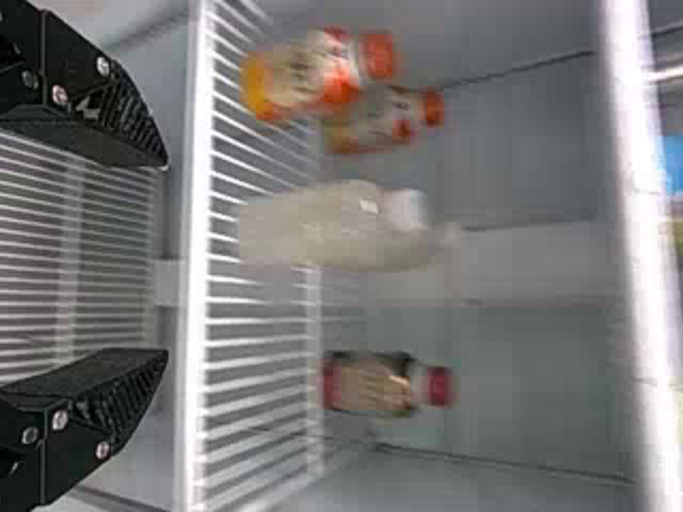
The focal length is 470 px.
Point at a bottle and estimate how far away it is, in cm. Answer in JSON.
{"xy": [304, 77], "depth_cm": 37.2}
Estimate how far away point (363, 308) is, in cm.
62.5
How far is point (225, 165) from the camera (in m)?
0.41
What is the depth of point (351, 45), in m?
0.36
